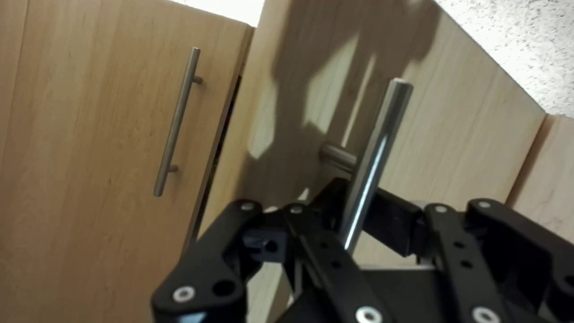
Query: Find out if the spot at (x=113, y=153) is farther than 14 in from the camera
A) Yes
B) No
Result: A
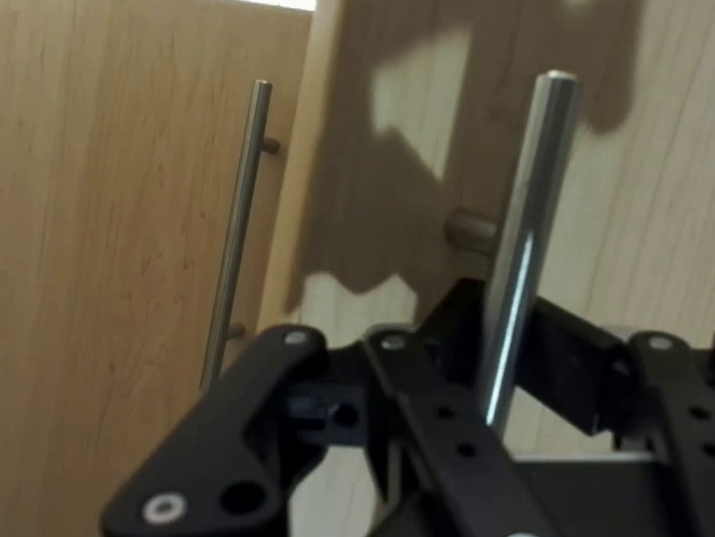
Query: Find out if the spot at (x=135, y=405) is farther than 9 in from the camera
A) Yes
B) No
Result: A
